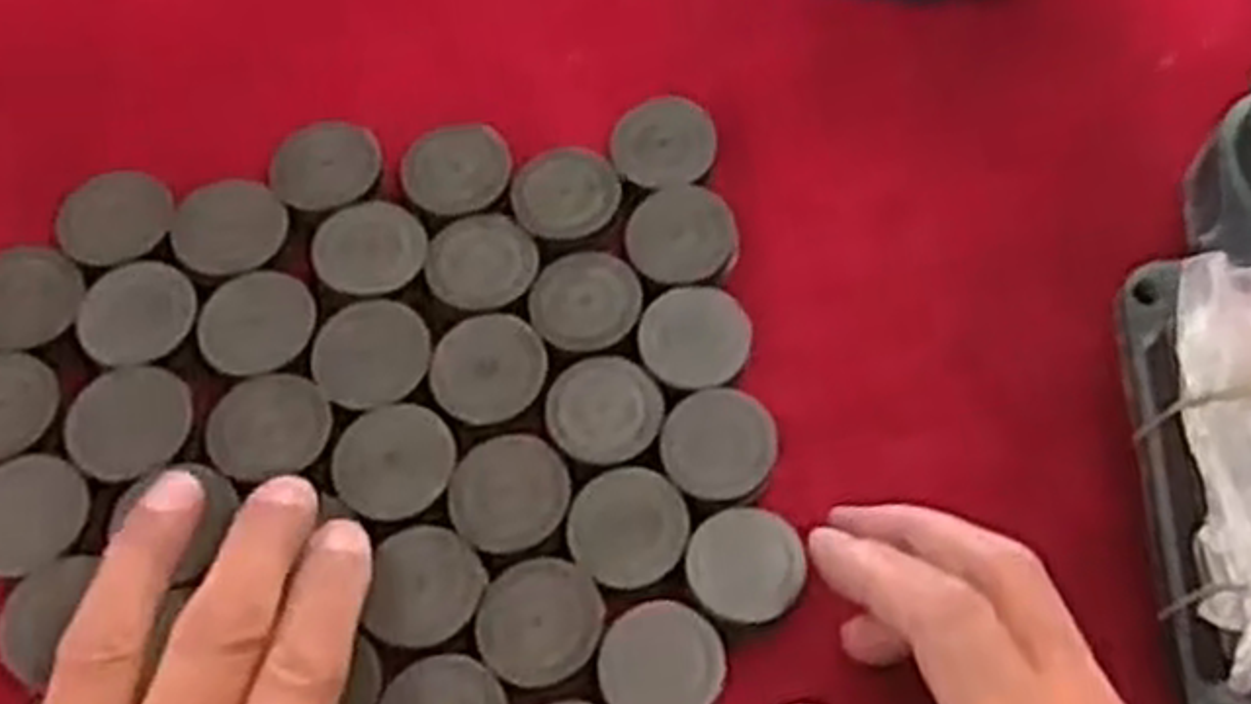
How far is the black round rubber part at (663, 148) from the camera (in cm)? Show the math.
Opposite edges: (608, 142), (718, 142)
Real size ≈ 3.5 cm
Size in the image = 718 - 608 = 110 px
Focal length ≈ 1470 px
Distance = focal length * real size / size in the image = 1470 * 3.5 / 110 = 46.8 cm
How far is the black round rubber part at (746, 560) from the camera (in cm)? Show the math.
Opposite edges: (684, 567), (808, 567)
Real size ≈ 3.4 cm
Size in the image = 808 - 684 = 124 px
Distance = focal length * real size / size in the image = 1470 * 3.4 / 124 = 40.3 cm
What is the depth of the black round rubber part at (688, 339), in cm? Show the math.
Opposite edges: (637, 337), (753, 337)
Real size ≈ 3.5 cm
Size in the image = 753 - 637 = 116 px
Distance = focal length * real size / size in the image = 1470 * 3.5 / 116 = 44.4 cm
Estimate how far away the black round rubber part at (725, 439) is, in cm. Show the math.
Opposite edges: (659, 446), (778, 446)
Real size ≈ 3.4 cm
Size in the image = 778 - 659 = 119 px
Distance = focal length * real size / size in the image = 1470 * 3.4 / 119 = 42.0 cm
